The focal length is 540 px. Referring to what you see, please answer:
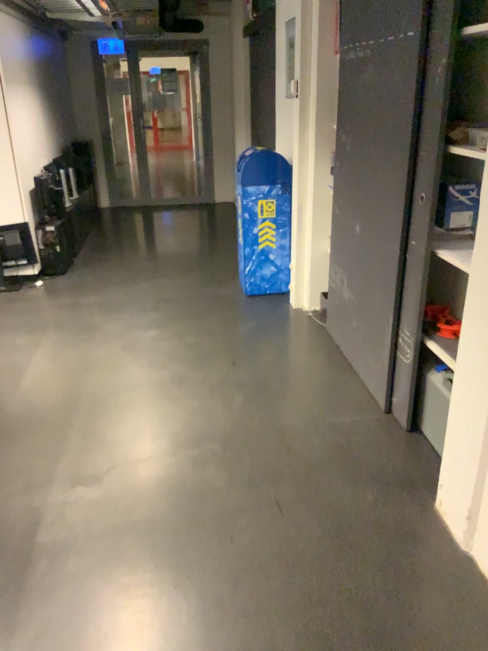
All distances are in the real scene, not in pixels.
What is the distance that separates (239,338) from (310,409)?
94 cm

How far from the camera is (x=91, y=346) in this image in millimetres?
3457

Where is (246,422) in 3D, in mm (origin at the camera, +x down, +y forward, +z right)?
(503, 2639, 18)

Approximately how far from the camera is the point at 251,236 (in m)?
4.08

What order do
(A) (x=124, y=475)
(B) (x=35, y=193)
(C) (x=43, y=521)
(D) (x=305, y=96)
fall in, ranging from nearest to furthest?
(C) (x=43, y=521), (A) (x=124, y=475), (D) (x=305, y=96), (B) (x=35, y=193)

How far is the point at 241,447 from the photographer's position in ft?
8.03

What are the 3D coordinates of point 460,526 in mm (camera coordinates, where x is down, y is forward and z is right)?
(718, 1876, 749)

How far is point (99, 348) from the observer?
135 inches

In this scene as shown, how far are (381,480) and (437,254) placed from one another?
3.12 feet

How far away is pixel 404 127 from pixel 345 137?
0.71 metres

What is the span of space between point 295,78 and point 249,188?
80 centimetres

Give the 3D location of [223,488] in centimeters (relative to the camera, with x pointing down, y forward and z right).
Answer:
(69, 219, -8)

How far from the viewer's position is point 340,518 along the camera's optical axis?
2021 mm

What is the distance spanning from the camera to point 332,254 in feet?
10.9

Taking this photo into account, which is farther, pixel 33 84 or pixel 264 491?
pixel 33 84

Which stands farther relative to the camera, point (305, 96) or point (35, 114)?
point (35, 114)

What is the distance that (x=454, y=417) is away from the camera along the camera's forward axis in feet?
6.12

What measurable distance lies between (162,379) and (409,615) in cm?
179

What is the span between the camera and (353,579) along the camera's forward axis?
177 centimetres

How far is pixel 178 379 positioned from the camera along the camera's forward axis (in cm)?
305

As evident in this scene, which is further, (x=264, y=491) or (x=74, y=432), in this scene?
(x=74, y=432)

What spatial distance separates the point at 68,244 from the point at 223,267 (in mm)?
1406

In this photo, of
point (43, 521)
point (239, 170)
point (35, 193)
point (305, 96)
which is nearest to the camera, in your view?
point (43, 521)
